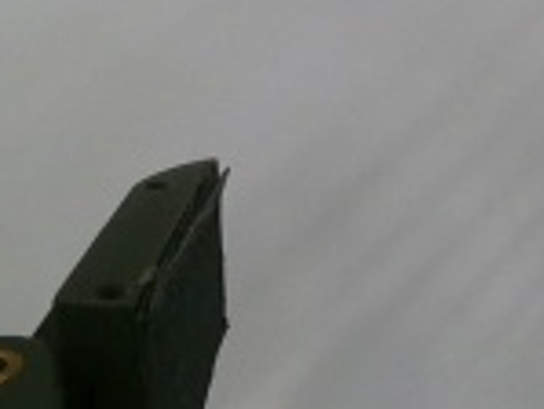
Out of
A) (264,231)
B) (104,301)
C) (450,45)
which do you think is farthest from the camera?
(450,45)

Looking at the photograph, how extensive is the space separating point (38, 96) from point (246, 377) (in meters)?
0.085

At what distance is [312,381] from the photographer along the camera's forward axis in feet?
0.559

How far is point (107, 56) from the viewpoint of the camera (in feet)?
0.666

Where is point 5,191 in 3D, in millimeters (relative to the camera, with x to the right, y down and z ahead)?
(-60, -3, 187)

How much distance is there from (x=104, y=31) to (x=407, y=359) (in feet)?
0.366

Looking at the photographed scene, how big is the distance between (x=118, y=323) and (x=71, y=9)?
154mm

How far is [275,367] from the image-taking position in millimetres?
172

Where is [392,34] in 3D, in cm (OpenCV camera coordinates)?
(3.3, -4.5, 20.9)

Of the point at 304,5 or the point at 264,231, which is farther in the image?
the point at 304,5

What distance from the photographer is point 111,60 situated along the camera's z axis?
0.203 metres

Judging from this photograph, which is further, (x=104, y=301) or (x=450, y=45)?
(x=450, y=45)

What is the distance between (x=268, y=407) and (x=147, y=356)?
99mm

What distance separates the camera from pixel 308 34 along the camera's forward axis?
20.8 cm

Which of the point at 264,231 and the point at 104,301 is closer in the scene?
the point at 104,301

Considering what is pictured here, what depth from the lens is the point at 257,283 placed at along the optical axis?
179 mm

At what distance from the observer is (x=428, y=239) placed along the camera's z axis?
0.605 ft

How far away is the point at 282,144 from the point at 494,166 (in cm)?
5.3

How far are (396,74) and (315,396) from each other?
0.085 m

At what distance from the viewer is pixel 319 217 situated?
186mm

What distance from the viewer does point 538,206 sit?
18.9 cm

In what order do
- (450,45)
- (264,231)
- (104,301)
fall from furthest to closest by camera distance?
(450,45), (264,231), (104,301)

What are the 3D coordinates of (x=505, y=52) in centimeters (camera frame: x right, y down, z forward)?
(6.3, -4.1, 20.7)
